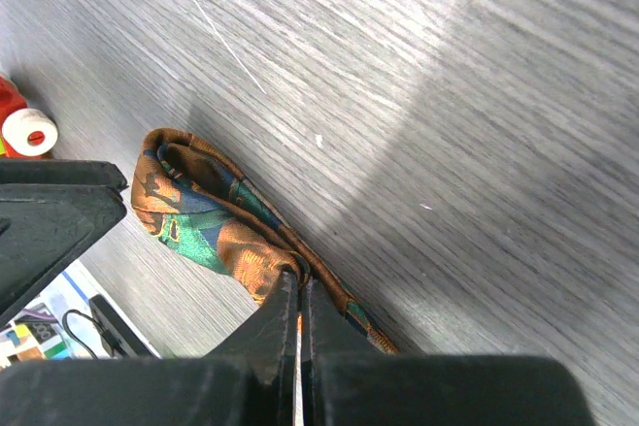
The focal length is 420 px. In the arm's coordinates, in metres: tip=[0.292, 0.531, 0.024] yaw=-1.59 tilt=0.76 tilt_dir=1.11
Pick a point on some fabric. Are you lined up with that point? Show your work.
Fabric: pixel (201, 208)
Going straight down, the gripper lands at: (313, 270)
Offset right in the image ≈ -0.034 m
Offset up in the image ≈ 0.022 m
Image right, in the arm's axes = (cos(yaw), sin(yaw)) = (cos(-1.59), sin(-1.59)) = (-0.019, -1.000)
Image up, in the arm's axes = (-sin(yaw), cos(yaw)) = (1.000, -0.019)
Move = offset right * image right + offset up * image up = -0.034 * (-0.019, -1.000) + 0.022 * (1.000, -0.019) = (0.023, 0.034) m
New position = tip + move = (0.292, 0.531) + (0.023, 0.034) = (0.315, 0.565) m
Length of the move = sqrt(0.023^2 + 0.034^2) = 0.041 m
Lined up (within 0.02 m)? 0.041 >= 0.02, so no
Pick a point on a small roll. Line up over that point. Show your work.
Small roll: pixel (27, 121)
Going straight down, the gripper lands at: (313, 270)
Offset right in the image ≈ -0.204 m
Offset up in the image ≈ 0.016 m
Image right, in the arm's axes = (cos(yaw), sin(yaw)) = (cos(-1.59), sin(-1.59)) = (-0.019, -1.000)
Image up, in the arm's axes = (-sin(yaw), cos(yaw)) = (1.000, -0.019)
Move = offset right * image right + offset up * image up = -0.204 * (-0.019, -1.000) + 0.016 * (1.000, -0.019) = (0.020, 0.204) m
New position = tip + move = (0.292, 0.531) + (0.020, 0.204) = (0.312, 0.735) m
Length of the move = sqrt(0.020^2 + 0.204^2) = 0.205 m
Lined up before moving (within 0.02 m)? 0.205 >= 0.02, so no
